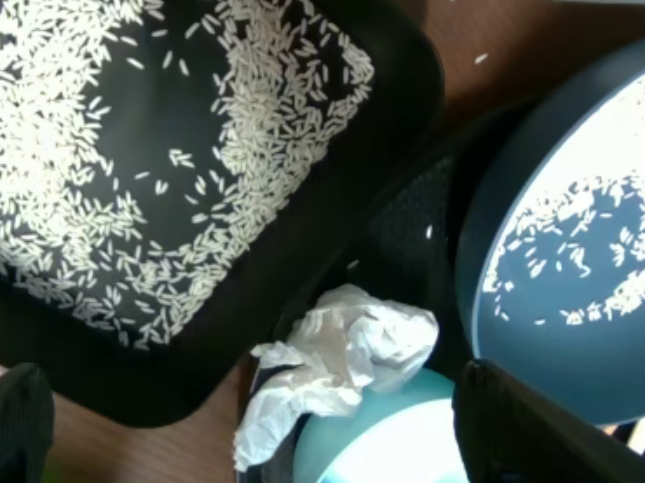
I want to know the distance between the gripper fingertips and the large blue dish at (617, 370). Approximately 28.8 cm
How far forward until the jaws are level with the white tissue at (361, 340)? Approximately 11.7 cm
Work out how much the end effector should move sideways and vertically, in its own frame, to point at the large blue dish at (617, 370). Right by 19.4 cm, down by 14.4 cm
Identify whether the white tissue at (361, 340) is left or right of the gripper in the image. Right
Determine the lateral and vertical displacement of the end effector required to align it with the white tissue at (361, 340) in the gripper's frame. Right by 4.6 cm, down by 9.0 cm
